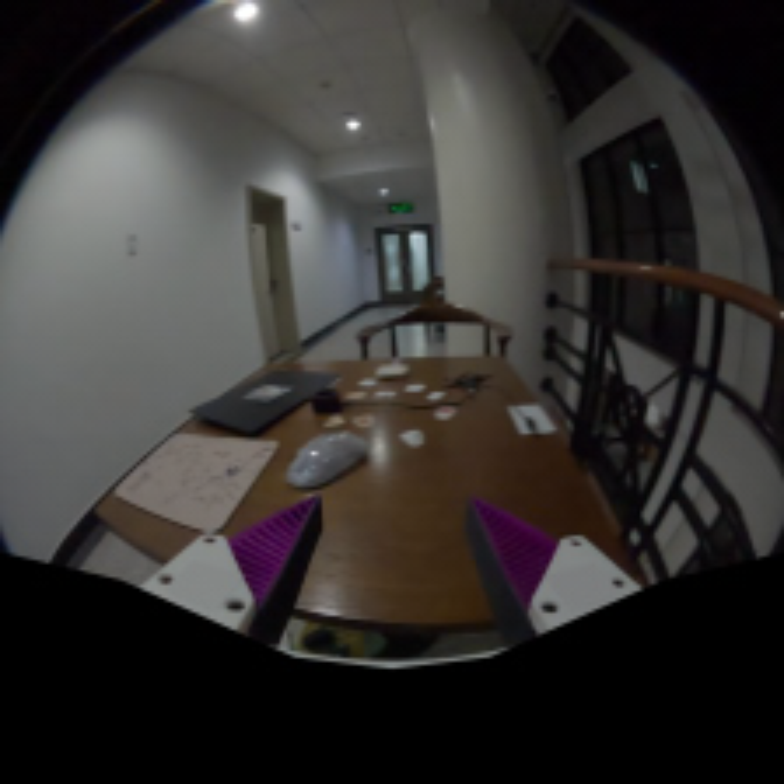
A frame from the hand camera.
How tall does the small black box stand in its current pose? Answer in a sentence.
As it sits, the small black box is 3.3 cm tall.
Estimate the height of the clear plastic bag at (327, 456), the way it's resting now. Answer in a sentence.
In this pose, the height of the clear plastic bag at (327, 456) is 3.2 cm.
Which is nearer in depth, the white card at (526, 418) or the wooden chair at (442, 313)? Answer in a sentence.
Between the white card at (526, 418) and the wooden chair at (442, 313), the lens is nearest to the white card.
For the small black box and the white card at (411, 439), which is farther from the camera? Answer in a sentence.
Measured from the camera, the farther of the small black box and the white card at (411, 439) is the small black box.
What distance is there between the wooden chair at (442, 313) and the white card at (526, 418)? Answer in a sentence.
The Euclidean distance from the wooden chair at (442, 313) to the white card at (526, 418) measures 104.6 cm.
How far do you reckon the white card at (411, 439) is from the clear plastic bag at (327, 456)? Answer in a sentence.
The real-world distance between the white card at (411, 439) and the clear plastic bag at (327, 456) is approximately 13.7 cm.
